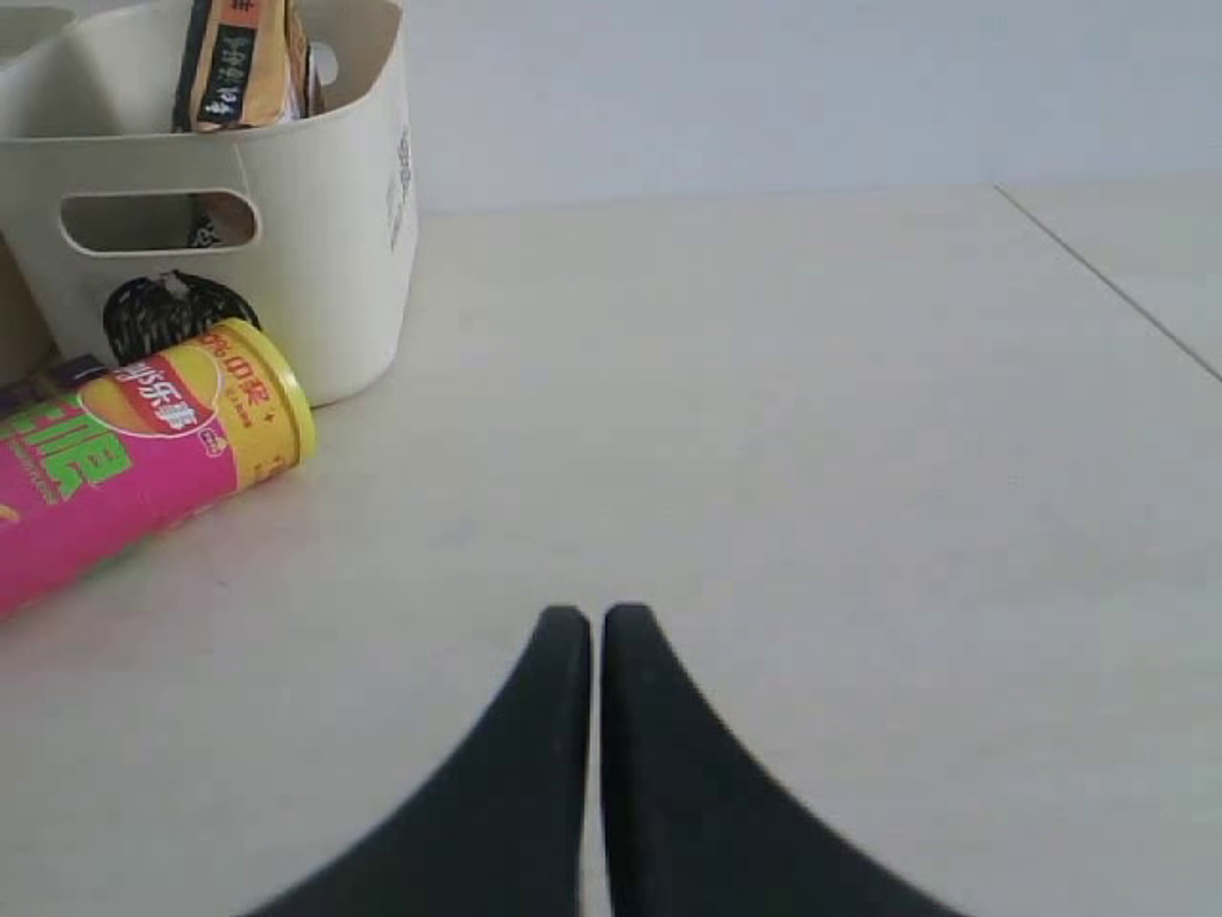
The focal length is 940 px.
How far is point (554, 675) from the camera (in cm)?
9.6
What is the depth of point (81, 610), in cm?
36.2
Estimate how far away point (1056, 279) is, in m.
0.561
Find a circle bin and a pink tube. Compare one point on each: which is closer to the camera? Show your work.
Circle bin: at (365, 230), depth ≈ 43.7 cm
Pink tube: at (134, 469), depth ≈ 35.5 cm
Compare the depths: 35.5 < 43.7
Closer: pink tube
